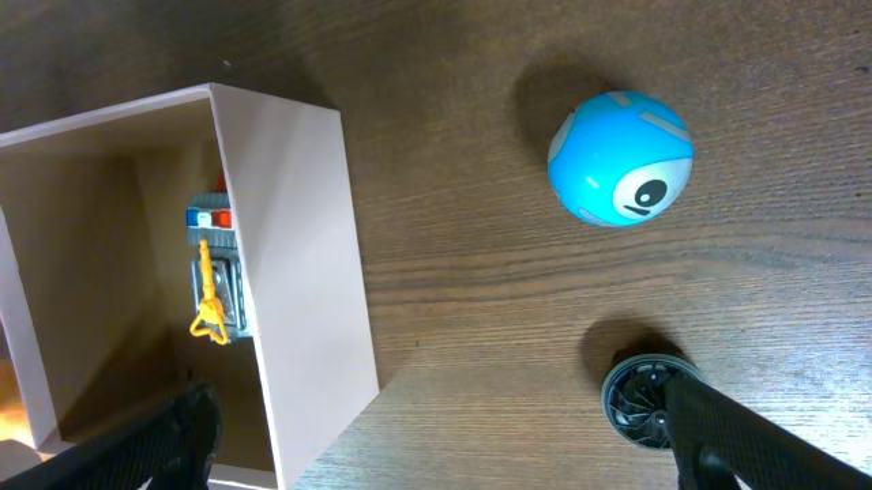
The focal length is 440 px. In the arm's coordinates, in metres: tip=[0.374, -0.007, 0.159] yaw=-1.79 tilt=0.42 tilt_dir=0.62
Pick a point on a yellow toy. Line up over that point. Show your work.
Yellow toy: at (210, 315)
Where the gripper would land: (527, 262)
Error right in the image ≈ -0.154 m
Error up in the image ≈ -0.024 m
Image right, in the arm's axes = (cos(yaw), sin(yaw)) = (cos(-1.79), sin(-1.79)) = (-0.217, -0.976)
Image up, in the arm's axes = (-sin(yaw), cos(yaw)) = (0.976, -0.217)
Move = error right × image right + error up × image up = -0.154 × (-0.217, -0.976) + (-0.024) × (0.976, -0.217) = (0.010, 0.156) m
Goal = tip + move = (0.374, -0.007) + (0.010, 0.156) = (0.384, 0.149) m
Distance to move = √(0.010² + 0.156²) = 0.156 m
Lined up to begin with (within 0.02 m)? 0.156 ≥ 0.02, so no
